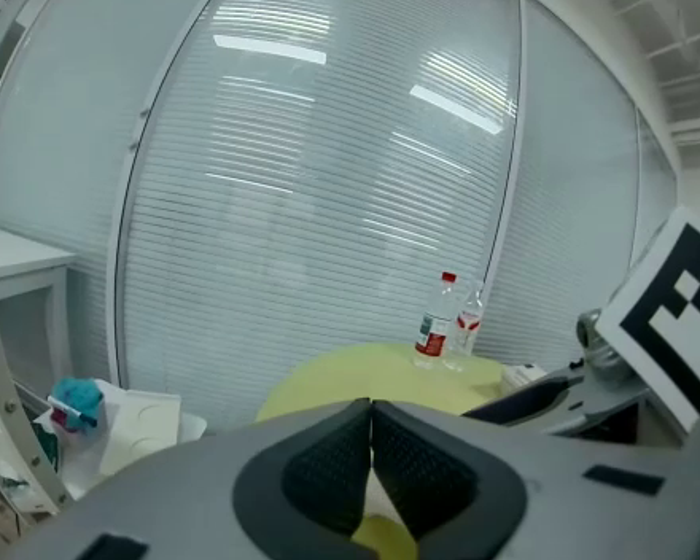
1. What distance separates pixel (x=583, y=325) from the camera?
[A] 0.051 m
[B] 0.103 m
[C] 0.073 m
B
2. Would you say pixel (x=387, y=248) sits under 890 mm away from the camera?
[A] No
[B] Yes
B
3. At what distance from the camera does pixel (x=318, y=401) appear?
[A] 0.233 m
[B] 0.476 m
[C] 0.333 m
C
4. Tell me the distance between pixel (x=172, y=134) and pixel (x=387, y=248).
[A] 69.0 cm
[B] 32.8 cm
A
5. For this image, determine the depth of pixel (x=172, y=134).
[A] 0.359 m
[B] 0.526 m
B
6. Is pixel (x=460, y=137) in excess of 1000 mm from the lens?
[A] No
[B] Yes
A
